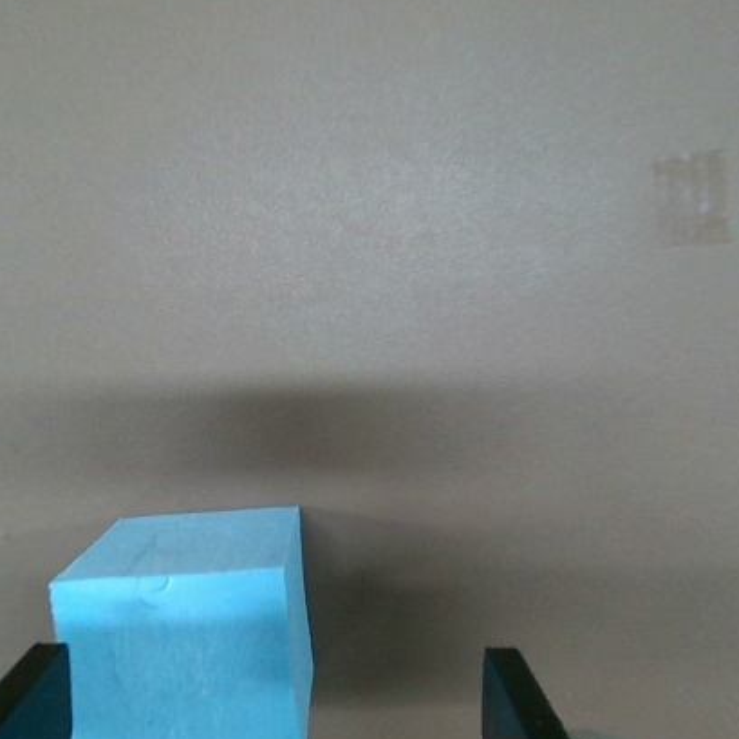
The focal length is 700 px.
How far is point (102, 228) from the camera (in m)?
0.23
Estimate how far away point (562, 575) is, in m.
0.24
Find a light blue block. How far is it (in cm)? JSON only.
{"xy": [179, 615], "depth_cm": 17.8}
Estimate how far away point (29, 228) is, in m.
0.23
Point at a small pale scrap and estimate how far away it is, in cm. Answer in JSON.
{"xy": [692, 179], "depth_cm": 22.2}
